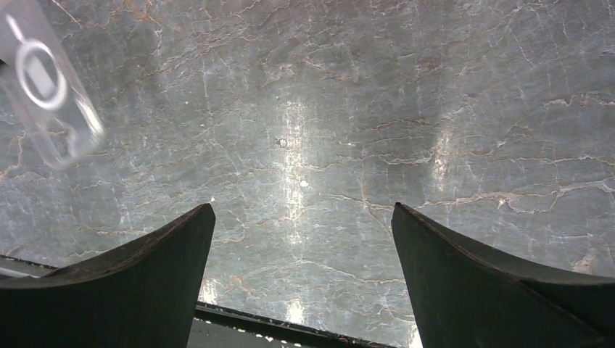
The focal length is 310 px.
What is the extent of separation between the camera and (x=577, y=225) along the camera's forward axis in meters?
0.227

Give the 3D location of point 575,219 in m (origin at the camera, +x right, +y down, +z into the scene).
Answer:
(0.197, 0.033, 0.226)

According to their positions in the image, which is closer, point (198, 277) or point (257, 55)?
point (198, 277)

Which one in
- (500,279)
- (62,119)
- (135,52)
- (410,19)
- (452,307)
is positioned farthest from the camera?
(62,119)

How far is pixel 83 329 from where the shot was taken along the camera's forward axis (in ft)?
0.207

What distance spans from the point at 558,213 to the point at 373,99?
6.33 inches

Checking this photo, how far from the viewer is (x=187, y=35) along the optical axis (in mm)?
282

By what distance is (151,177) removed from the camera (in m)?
0.331

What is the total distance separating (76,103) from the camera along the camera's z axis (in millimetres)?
338

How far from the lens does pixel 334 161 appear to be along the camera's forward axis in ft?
0.882

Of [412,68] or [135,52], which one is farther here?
[135,52]

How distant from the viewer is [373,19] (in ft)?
0.772

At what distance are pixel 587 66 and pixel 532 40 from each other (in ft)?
0.125

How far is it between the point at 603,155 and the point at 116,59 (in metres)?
0.418

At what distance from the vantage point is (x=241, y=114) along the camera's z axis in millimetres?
284

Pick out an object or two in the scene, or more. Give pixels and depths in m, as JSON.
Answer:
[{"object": "phone case", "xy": [43, 87], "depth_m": 0.346}]

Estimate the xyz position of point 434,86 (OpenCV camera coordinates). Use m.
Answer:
(0.096, -0.066, 0.233)
